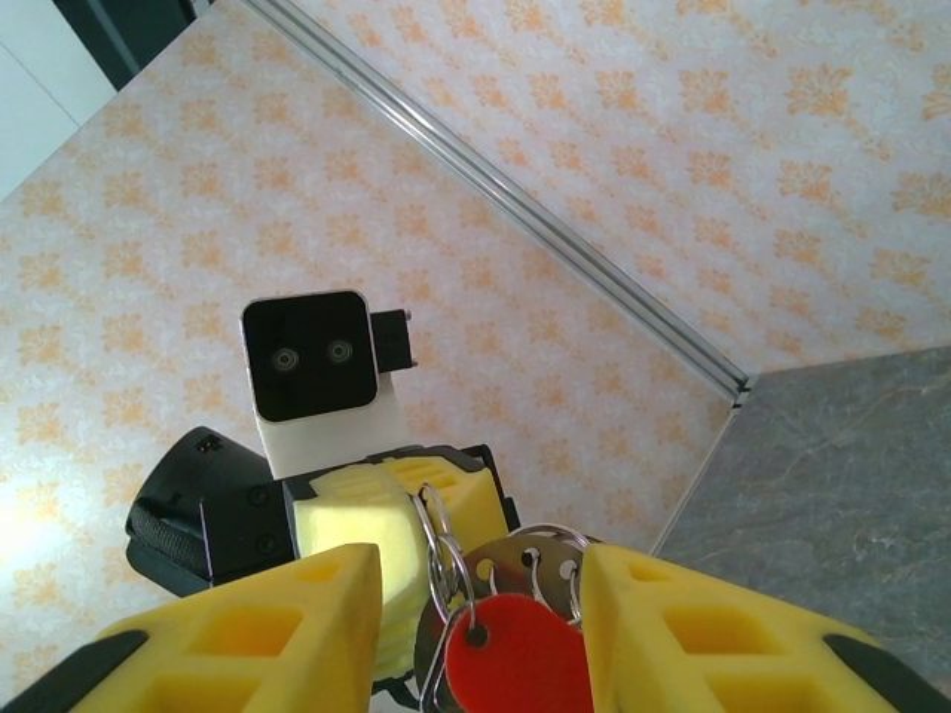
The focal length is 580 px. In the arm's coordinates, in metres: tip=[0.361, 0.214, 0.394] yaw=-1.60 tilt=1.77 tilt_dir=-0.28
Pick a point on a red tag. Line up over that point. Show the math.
Red tag: pixel (529, 667)
Spot straight below the gripper: below the image
Offset right in the image ≈ -0.009 m
Offset up in the image ≈ 0.003 m
Image right, in the arm's axes = (cos(yaw), sin(yaw)) = (cos(-1.60), sin(-1.60)) = (-0.029, -1.000)
Image up, in the arm's axes = (-sin(yaw), cos(yaw)) = (1.000, -0.029)
Move = offset right × image right + offset up × image up = -0.009 × (-0.029, -1.000) + 0.003 × (1.000, -0.029) = (0.003, 0.009) m
Goal = tip + move = (0.361, 0.214) + (0.003, 0.009) = (0.364, 0.223) m
Distance to move = √(0.003² + 0.009²) = 0.009 m
Lined up before the move (within 0.02 m)? 0.009 < 0.02, so yes
